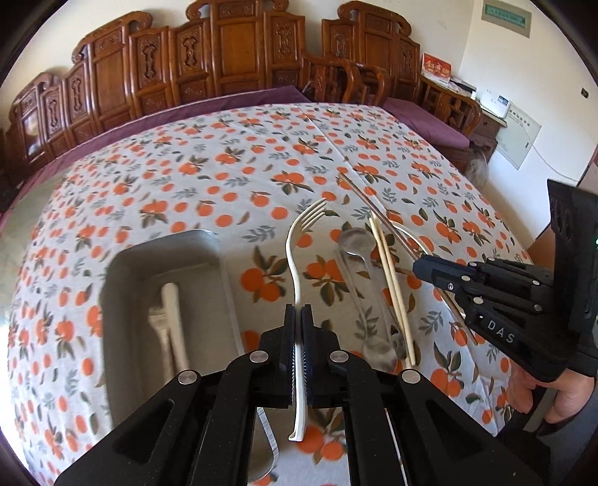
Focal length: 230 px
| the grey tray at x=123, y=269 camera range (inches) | 7.2 |
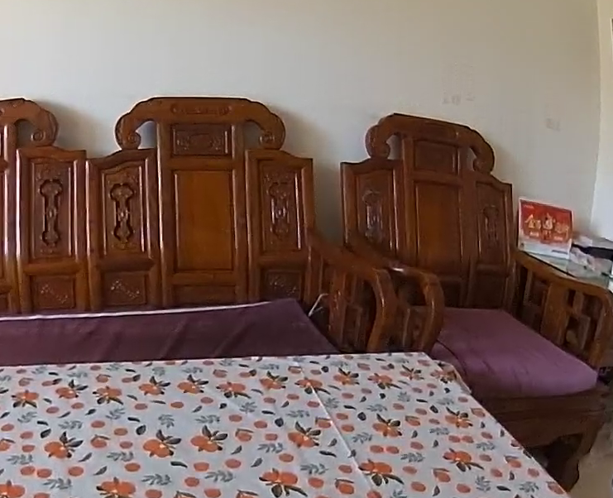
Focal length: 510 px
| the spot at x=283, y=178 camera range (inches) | 63.7 |
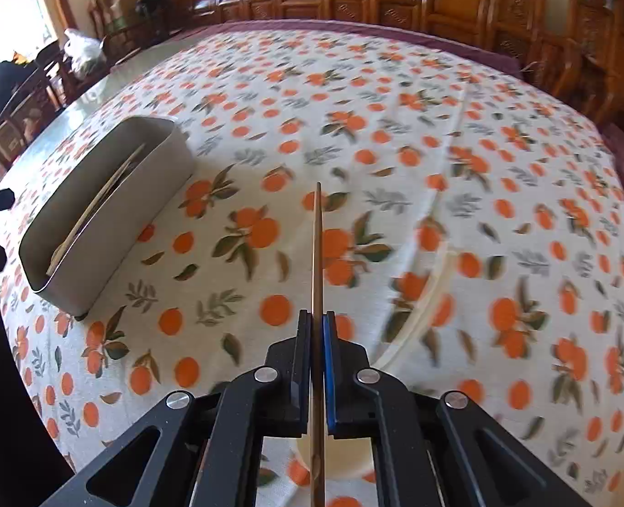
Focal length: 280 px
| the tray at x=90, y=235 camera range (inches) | 6.8 |
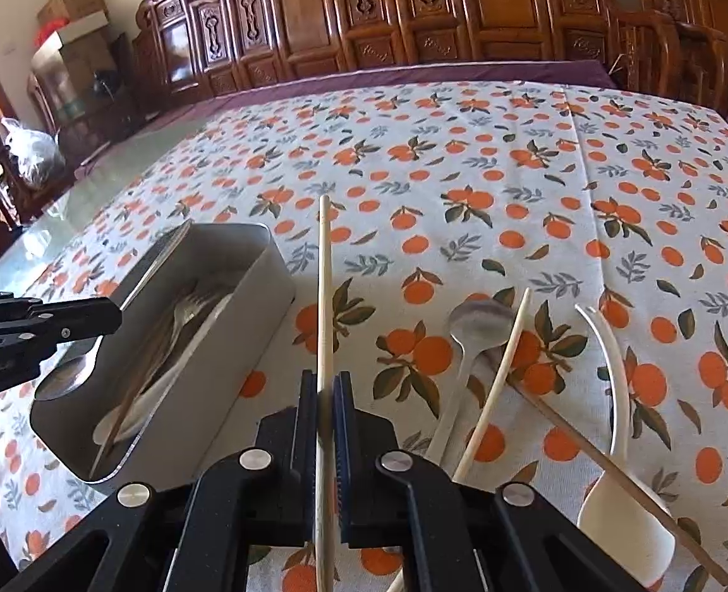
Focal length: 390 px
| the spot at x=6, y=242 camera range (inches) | 35.0 |
